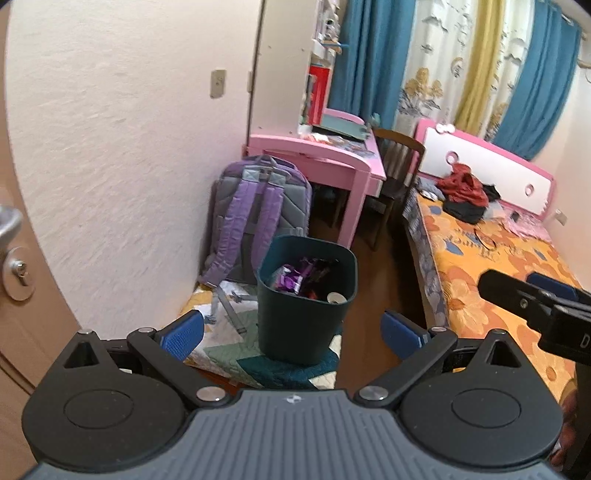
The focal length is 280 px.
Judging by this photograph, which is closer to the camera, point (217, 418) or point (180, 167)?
point (217, 418)

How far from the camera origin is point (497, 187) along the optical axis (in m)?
1.79

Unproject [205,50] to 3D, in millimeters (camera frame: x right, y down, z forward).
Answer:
(-226, -483, 554)

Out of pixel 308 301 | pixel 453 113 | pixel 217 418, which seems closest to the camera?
pixel 217 418

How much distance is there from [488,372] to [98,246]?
539 millimetres

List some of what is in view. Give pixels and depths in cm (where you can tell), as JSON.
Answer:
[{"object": "small cup", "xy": [336, 297]}, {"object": "pink desk", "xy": [317, 155], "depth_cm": 100.3}, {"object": "dark wooden chair", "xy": [397, 176], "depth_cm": 195.1}, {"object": "dark teal trash bin", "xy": [307, 299], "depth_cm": 54.1}, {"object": "orange cover", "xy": [499, 266]}, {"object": "purple backpack", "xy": [254, 213], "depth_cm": 83.7}]

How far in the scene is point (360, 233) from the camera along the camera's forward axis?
6.514ft

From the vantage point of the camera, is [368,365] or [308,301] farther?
[368,365]

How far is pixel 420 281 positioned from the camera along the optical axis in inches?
52.82

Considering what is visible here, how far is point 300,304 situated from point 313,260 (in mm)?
194

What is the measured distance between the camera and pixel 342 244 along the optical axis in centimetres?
118.7

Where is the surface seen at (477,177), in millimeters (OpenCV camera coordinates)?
(1431, -496, 1799)

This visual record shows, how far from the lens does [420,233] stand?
4.953 ft

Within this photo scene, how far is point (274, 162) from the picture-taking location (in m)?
0.80

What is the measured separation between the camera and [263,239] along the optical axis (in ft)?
2.76

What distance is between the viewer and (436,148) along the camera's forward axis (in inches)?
71.68

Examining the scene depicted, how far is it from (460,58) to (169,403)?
231.8 centimetres

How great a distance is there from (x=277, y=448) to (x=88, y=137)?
1.537 feet
